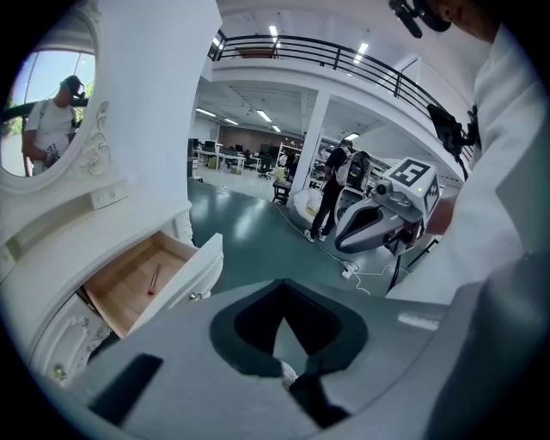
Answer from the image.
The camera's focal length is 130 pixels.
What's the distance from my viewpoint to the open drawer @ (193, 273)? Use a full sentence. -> Looking through the camera, the open drawer @ (193, 273) is about 0.30 m away.
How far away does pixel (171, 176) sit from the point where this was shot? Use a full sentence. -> Pixel (171, 176) is at a depth of 0.79 m.
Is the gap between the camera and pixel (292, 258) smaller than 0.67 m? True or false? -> false
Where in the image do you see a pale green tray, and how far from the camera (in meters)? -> I can't answer that: there isn't a pale green tray in the photo.
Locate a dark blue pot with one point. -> I don't see the dark blue pot anywhere in the frame.
